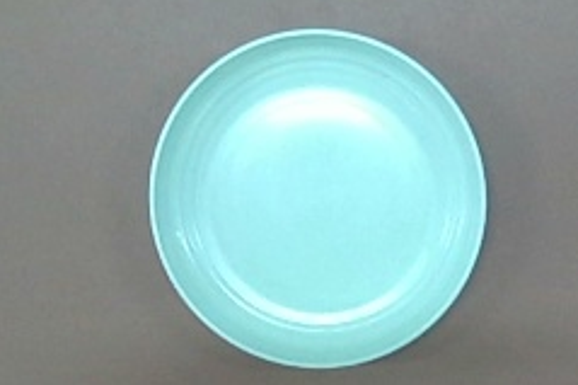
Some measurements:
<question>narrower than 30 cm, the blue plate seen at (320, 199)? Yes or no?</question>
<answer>Yes</answer>
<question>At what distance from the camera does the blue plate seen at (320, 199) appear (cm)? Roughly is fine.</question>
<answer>I'd estimate 57 cm.</answer>
